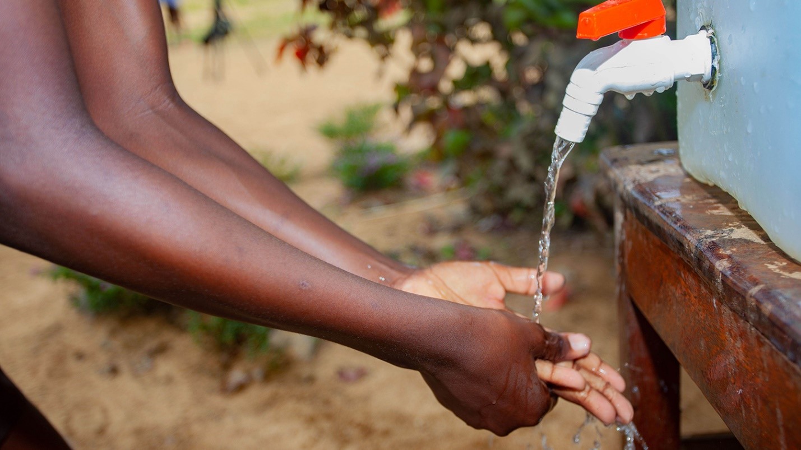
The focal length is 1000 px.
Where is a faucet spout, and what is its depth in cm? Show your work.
Location: (631, 75)
Opposite edges: (562, 106), (709, 40)
Size in the image = sqrt((709 - 562)^2 + (106 - 40)^2) = 161 px
Actual size: about 11.0 cm
Depth = focal length * actual size / size in the image = 1000 * 11.0 / 161 = 68.3 cm
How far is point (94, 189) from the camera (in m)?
0.61
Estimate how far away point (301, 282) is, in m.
0.66
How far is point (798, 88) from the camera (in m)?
0.59
